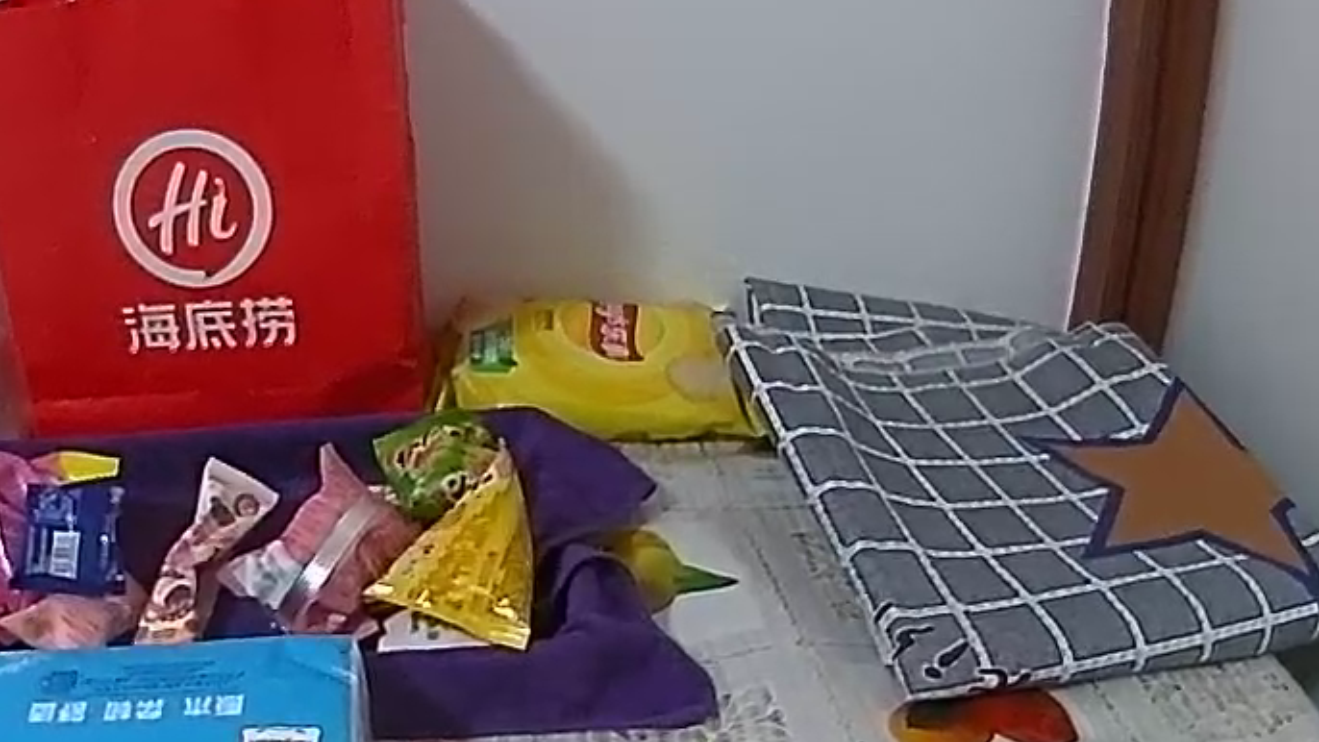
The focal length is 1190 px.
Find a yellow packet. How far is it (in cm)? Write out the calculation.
Position in the image: (462, 569)
Edges: (434, 523), (531, 619)
Apparent size = sqrt((531 - 434)^2 + (619 - 523)^2) = 136 px
True size: about 5.7 cm
Depth = focal length * true size / apparent size = 1190 * 5.7 / 136 = 49.9 cm
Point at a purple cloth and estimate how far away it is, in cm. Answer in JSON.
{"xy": [600, 666], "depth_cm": 45.9}
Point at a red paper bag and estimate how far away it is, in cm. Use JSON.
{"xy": [195, 145], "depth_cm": 55.7}
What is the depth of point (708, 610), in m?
0.527
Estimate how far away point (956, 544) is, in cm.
52.2
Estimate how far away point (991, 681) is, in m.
0.451
